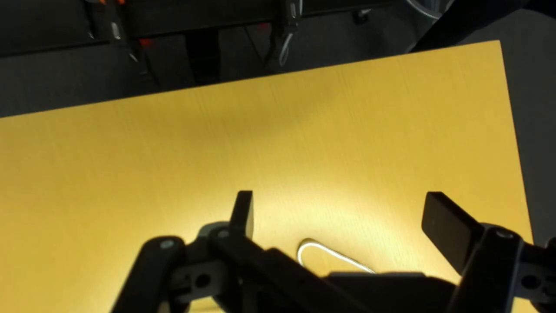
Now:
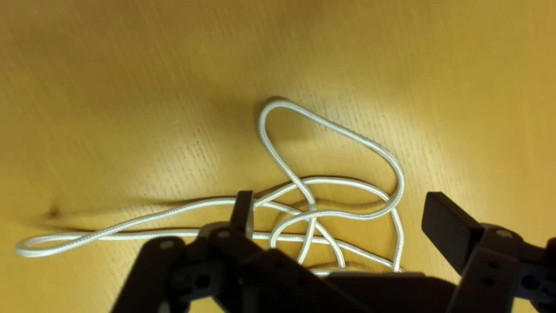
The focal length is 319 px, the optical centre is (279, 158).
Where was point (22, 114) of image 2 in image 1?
hidden
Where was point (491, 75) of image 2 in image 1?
hidden
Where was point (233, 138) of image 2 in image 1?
hidden
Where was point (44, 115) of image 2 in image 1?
hidden
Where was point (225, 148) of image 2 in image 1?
hidden
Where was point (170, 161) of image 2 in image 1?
hidden
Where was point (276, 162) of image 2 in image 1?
hidden
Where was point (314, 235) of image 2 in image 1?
out of view
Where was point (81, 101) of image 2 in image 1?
hidden
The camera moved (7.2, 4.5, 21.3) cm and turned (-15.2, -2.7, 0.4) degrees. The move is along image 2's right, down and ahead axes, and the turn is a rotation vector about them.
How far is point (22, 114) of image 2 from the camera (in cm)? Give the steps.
In image 1: hidden, so can't triangulate
Depth ≈ 25.1 cm
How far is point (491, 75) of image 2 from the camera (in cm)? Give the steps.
In image 1: hidden, so can't triangulate
Depth ≈ 28.8 cm
